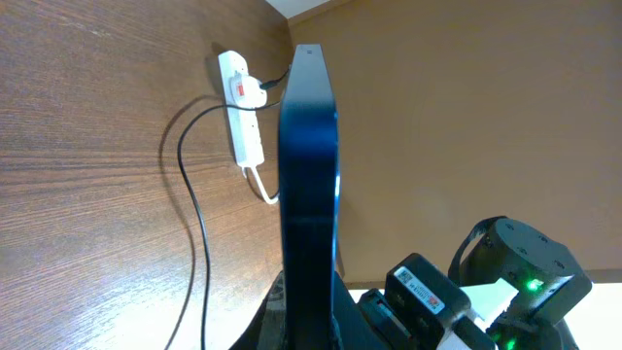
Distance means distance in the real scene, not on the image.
The Euclidean distance from pixel <562, 51> to pixel <34, 171> measures 98.2 cm.
The Euclidean distance from pixel <98, 259> to pixel <185, 67> measures 29.8 cm.
The Euclidean distance from pixel <187, 190> to pixel <72, 223> measures 15.1 cm.
Relative to the camera, pixel <98, 259> sits at a depth of 30.0 cm.
When pixel <562, 51> and pixel <34, 171> are compared by distance to the camera, the closer is pixel <34, 171>.
The estimated depth of pixel <187, 190> from the camera is 42.6 cm.
The camera is separated from pixel <185, 67> by 47.3 cm.
Between pixel <388, 192> and pixel <72, 223>, the one that comes first in depth is pixel <72, 223>.
